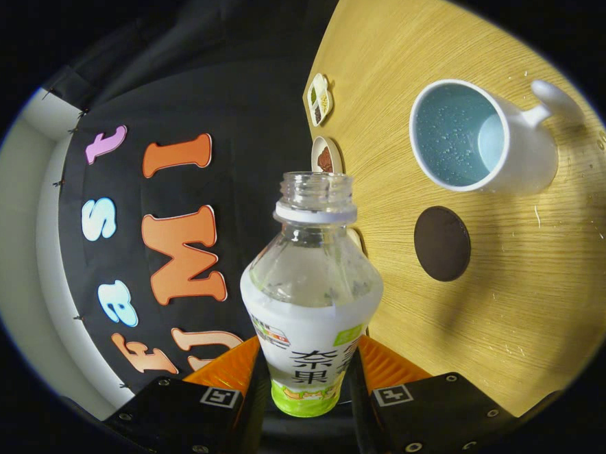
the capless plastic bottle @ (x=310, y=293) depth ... 3 inches
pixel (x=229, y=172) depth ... 28 inches
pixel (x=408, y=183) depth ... 13 inches
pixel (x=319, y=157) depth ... 25 inches
